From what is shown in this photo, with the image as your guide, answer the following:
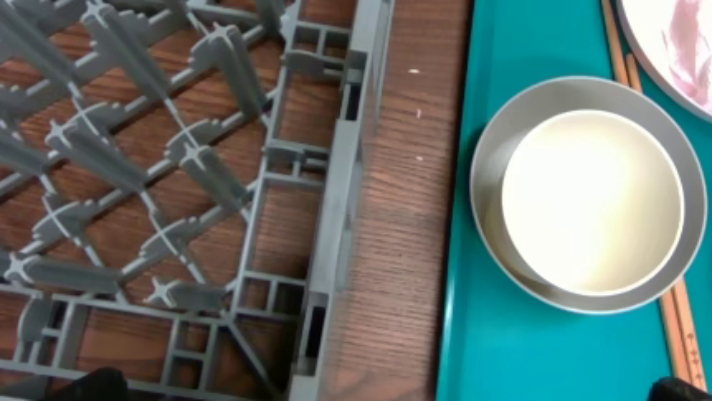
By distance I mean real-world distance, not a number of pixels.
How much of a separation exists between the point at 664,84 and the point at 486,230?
0.15 m

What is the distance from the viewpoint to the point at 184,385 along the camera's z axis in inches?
10.64

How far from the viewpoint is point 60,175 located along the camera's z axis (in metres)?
0.30

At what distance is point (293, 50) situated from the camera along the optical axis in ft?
0.94

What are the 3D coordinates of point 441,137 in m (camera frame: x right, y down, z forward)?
(0.051, -0.037, 0.314)

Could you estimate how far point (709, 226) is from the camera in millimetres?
302

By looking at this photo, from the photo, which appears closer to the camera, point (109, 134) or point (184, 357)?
point (184, 357)

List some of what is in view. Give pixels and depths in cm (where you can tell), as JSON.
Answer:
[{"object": "grey dish rack", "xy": [109, 127]}, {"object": "bowl", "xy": [587, 283], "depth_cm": 20.9}, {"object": "chopsticks", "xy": [681, 330], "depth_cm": 28.4}]

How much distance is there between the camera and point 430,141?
0.31m

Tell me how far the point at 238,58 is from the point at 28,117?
15.2cm

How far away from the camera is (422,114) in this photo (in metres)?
0.32

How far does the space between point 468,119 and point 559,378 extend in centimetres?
15.3

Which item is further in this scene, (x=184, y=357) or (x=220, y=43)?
(x=184, y=357)

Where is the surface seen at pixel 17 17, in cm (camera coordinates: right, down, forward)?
(-14.9, -8.1, 24.7)

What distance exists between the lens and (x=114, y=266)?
29.1cm

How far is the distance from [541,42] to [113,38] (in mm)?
237

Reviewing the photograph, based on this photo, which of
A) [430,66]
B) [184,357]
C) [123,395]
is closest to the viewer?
[123,395]

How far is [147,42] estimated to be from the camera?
1.030 ft
